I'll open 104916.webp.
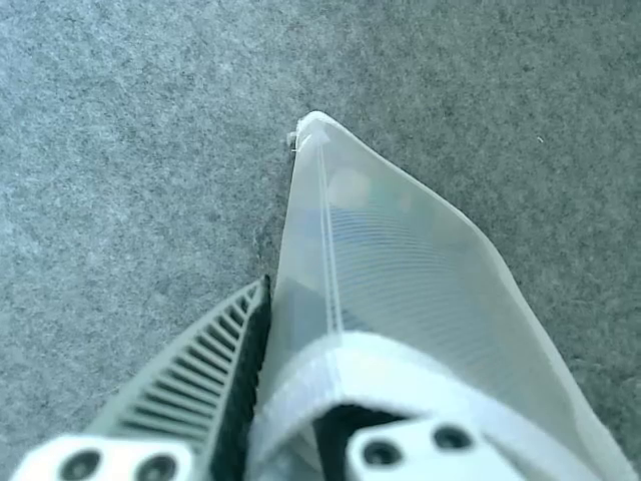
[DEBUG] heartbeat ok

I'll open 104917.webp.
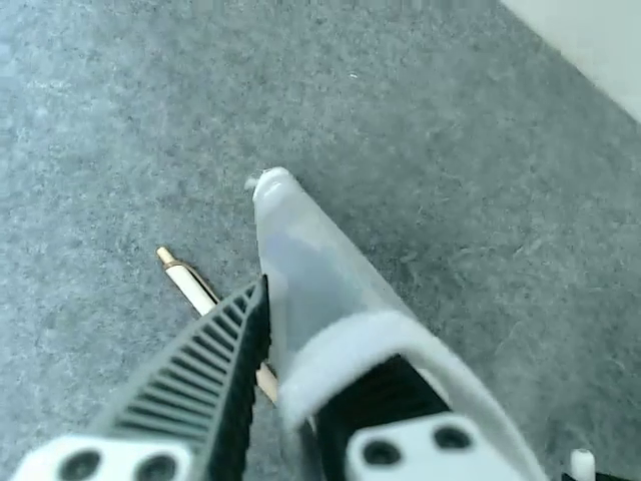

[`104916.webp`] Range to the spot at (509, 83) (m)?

0.277 metres.

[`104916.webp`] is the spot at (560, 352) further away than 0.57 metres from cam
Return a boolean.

False

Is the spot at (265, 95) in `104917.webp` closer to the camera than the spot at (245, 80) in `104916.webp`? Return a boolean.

False

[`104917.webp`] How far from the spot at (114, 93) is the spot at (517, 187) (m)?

0.279 metres.

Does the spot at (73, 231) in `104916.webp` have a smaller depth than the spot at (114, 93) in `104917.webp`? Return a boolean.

True

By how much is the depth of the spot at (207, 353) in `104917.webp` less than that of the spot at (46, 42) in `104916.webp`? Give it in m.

0.134 metres.

